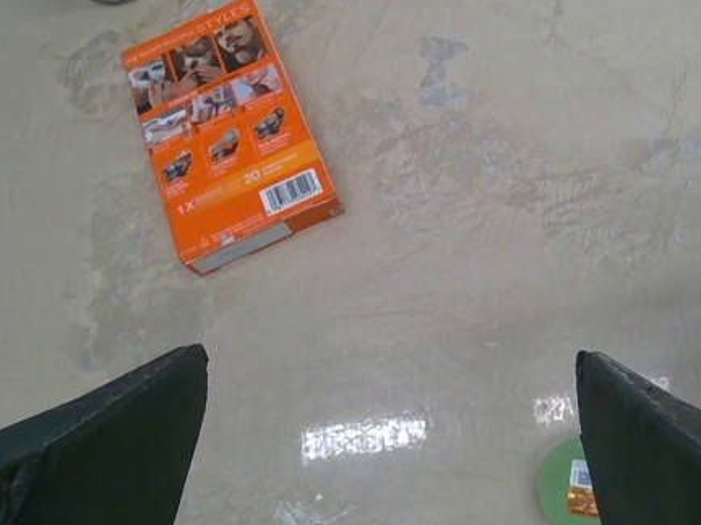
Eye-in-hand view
the spot at pixel (190, 311) depth ... 39.2cm
distance camera to the spot at pixel (49, 44) ... 50.7cm
closer one (the spot at pixel (448, 175), the spot at pixel (528, 378)) ... The spot at pixel (528, 378)
the spot at pixel (461, 245) depth from viewpoint ... 36.3cm
direct distance the spot at pixel (190, 311)–the spot at pixel (461, 245) ... 16.7cm
less depth (the spot at pixel (81, 25) vs the spot at pixel (580, 161)) ... The spot at pixel (580, 161)
